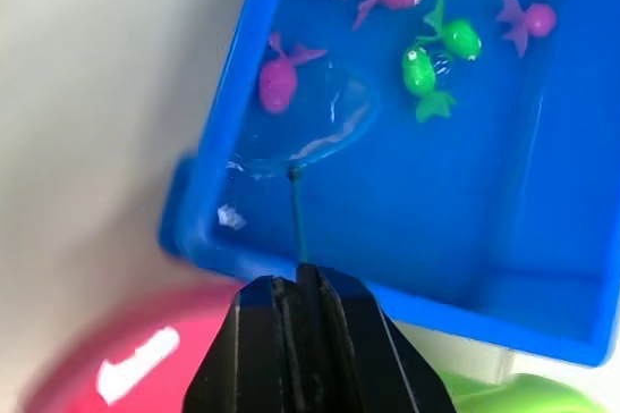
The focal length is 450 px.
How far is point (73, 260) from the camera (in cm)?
18.8
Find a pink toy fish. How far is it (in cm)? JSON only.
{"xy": [277, 79], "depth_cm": 19.6}
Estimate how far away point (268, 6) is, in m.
0.15
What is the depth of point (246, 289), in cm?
8.0
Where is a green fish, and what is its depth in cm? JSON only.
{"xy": [418, 70], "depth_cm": 21.1}
